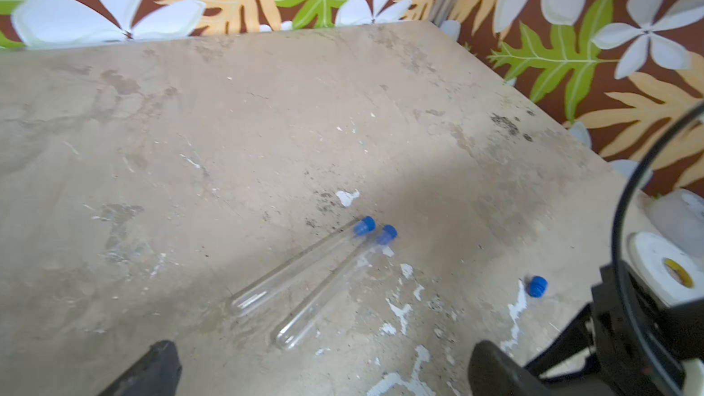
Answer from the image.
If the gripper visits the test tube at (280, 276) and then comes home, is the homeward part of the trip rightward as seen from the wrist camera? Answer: yes
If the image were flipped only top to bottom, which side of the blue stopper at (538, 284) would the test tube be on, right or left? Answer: left
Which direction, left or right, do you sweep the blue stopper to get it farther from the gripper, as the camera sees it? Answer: right
